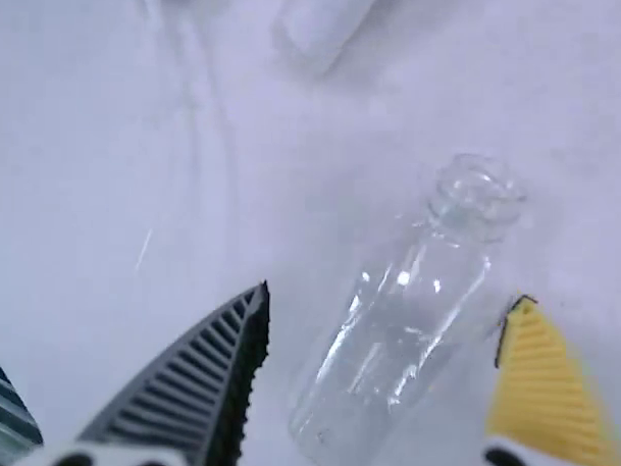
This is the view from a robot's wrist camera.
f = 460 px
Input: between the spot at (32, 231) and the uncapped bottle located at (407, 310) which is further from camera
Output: spot at (32, 231)
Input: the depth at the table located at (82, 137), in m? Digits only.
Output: 0.223
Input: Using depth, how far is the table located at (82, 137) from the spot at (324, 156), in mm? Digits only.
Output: 137
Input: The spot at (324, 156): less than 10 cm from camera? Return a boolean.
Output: False
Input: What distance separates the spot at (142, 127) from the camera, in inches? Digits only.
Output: 7.9
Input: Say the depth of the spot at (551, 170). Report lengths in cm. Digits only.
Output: 12.4
